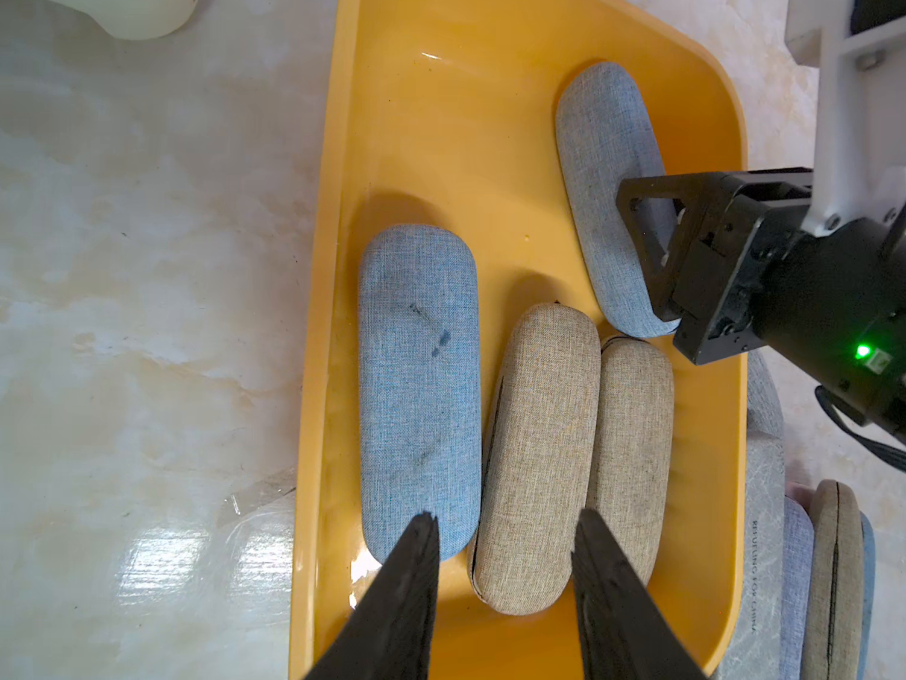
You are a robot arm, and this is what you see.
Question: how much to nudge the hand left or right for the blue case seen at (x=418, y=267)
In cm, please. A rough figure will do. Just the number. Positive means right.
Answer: -4

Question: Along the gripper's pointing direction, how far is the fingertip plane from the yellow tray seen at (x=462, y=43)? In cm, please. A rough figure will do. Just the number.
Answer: 21

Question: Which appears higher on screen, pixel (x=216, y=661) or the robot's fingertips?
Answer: the robot's fingertips

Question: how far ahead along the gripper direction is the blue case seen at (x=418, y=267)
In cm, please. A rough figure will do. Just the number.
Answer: 12

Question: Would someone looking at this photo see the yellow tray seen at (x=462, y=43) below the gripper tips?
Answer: no

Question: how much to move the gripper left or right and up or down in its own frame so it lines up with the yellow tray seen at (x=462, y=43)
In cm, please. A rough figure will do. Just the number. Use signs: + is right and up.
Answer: (-2, 11)

